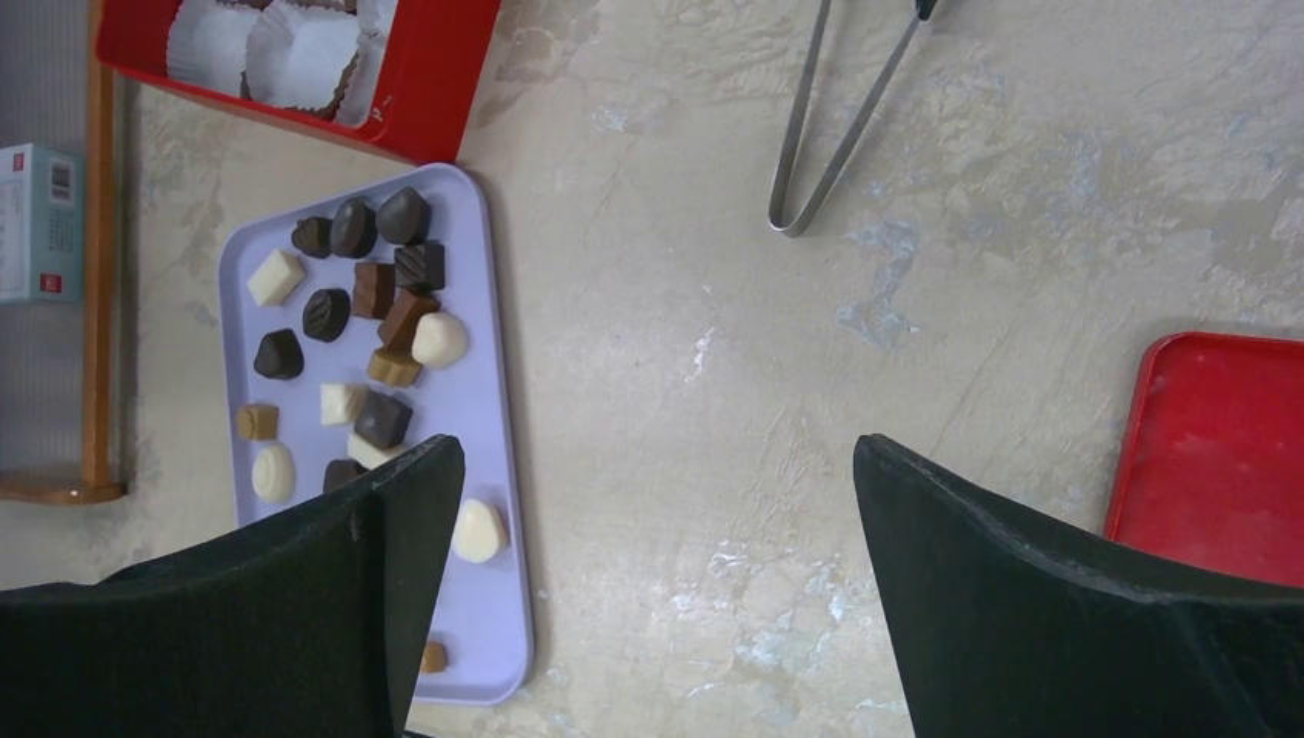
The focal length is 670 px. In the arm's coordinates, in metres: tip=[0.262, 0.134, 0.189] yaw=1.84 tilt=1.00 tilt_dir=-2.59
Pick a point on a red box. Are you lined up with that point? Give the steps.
Red box: pixel (442, 31)
Going straight down, the gripper lands at: (814, 429)
Gap right in the image ~ -0.184 m
Gap up in the image ~ 0.210 m
Image right, in the arm's axes = (cos(yaw), sin(yaw)) = (cos(1.84), sin(1.84)) = (-0.266, 0.964)
Image up, in the arm's axes = (-sin(yaw), cos(yaw)) = (-0.964, -0.266)
Move = gap right * image right + gap up * image up = -0.184 * (-0.266, 0.964) + 0.210 * (-0.964, -0.266) = (-0.153, -0.233) m
Target = tip + move = (0.262, 0.134) + (-0.153, -0.233) = (0.109, -0.099) m
Distance to move = sqrt((-0.153)**2 + (-0.233)**2) = 0.279 m
Lined up (within 0.02 m)? 0.279 >= 0.02, so no
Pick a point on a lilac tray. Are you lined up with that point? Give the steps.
Lilac tray: pixel (482, 629)
Going straight down, the gripper lands at: (814, 429)
Gap right in the image ~ -0.188 m
Gap up in the image ~ -0.115 m
Image right, in the arm's axes = (cos(yaw), sin(yaw)) = (cos(1.84), sin(1.84)) = (-0.266, 0.964)
Image up, in the arm's axes = (-sin(yaw), cos(yaw)) = (-0.964, -0.266)
Move = gap right * image right + gap up * image up = -0.188 * (-0.266, 0.964) + (-0.115) * (-0.964, -0.266) = (0.161, -0.151) m
Target = tip + move = (0.262, 0.134) + (0.161, -0.151) = (0.423, -0.017) m
Distance to move = sqrt(0.161**2 + (-0.151)**2) = 0.221 m
Lined up (within 0.02 m)? 0.221 >= 0.02, so no
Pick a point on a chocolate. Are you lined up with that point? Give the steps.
Chocolate: pixel (328, 303)
Going straight down, the gripper lands at: (814, 429)
Gap right in the image ~ -0.291 m
Gap up in the image ~ 0.075 m
Image right, in the arm's axes = (cos(yaw), sin(yaw)) = (cos(1.84), sin(1.84)) = (-0.266, 0.964)
Image up, in the arm's axes = (-sin(yaw), cos(yaw)) = (-0.964, -0.266)
Move = gap right * image right + gap up * image up = -0.291 * (-0.266, 0.964) + 0.075 * (-0.964, -0.266) = (0.005, -0.300) m
Target = tip + move = (0.262, 0.134) + (0.005, -0.300) = (0.267, -0.166) m
Distance to move = sqrt(0.005**2 + (-0.300)**2) = 0.300 m
Lined up (within 0.02 m)? 0.300 >= 0.02, so no
